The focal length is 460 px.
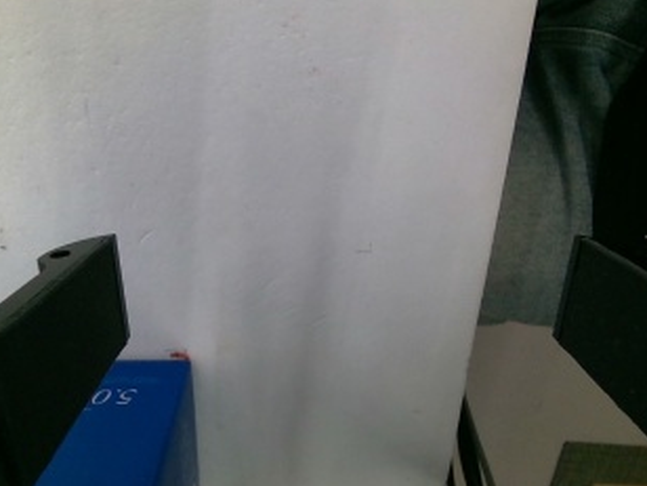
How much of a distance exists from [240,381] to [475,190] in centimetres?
14.6

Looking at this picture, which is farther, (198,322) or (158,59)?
(198,322)

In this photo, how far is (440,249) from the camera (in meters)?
0.217

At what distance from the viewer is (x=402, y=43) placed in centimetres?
18.7

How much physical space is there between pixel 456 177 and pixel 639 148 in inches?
6.77

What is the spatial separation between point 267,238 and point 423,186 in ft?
0.242

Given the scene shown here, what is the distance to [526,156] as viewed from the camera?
1.088ft

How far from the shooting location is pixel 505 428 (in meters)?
1.152

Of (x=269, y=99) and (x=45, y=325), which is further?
(x=269, y=99)

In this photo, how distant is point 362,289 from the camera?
0.719 ft

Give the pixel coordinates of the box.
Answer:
[122, 442]

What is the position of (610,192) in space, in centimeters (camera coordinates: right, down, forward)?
(19.3, -3.4, 31.6)

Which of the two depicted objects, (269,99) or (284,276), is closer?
(269,99)

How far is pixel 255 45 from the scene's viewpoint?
0.593 ft

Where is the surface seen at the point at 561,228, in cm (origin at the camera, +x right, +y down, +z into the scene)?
(16.7, -1.0, 32.7)

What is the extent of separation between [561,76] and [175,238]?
0.940ft

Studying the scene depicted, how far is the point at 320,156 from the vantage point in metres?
0.197

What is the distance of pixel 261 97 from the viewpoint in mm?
187
